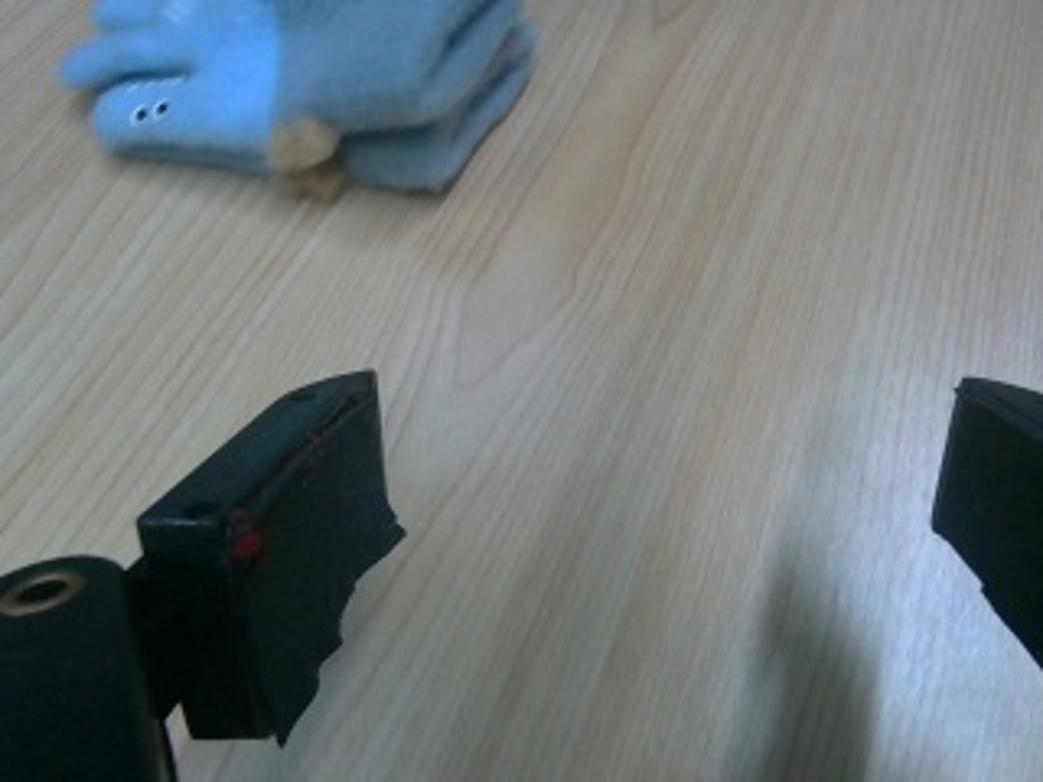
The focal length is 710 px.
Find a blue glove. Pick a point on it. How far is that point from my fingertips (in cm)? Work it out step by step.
Where the fingertips would meet: pixel (656, 438), depth ≈ 11.4 cm
Blue glove: pixel (314, 83), depth ≈ 16.1 cm
Forward = object depth - fingertip depth = 16.1 - 11.4 = 4.7 cm
Right of the fingertips ≈ -7.4 cm
Down from the fingertips ≈ -7.8 cm
Distance = √(forward² + right² + down²) = √(4.7² + (-7.4)² + (-7.8)²) = 11.7 cm
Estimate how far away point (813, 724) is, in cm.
11.4
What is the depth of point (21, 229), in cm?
18.0
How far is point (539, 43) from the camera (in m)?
0.204
